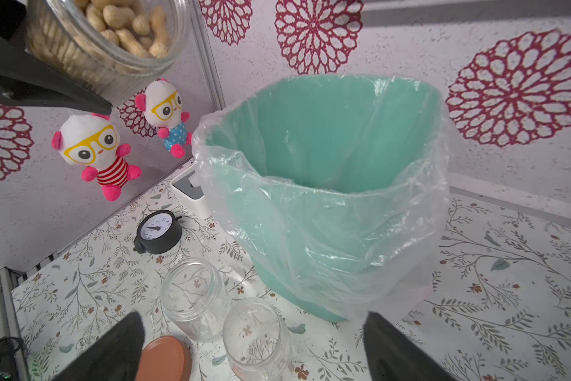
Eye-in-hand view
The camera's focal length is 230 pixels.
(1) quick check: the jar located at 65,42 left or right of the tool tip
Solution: Left
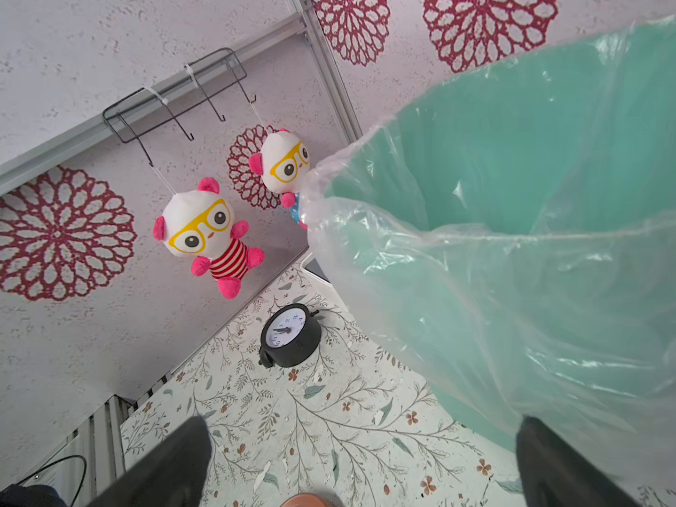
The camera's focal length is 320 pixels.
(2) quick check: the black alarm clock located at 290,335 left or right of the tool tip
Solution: Left
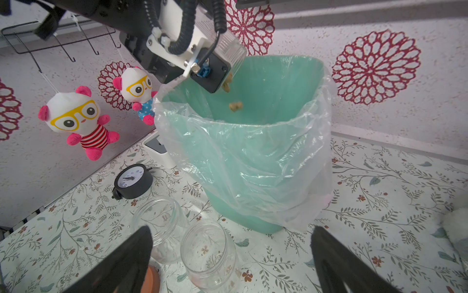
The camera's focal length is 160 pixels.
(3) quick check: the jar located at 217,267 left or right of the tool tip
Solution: Left
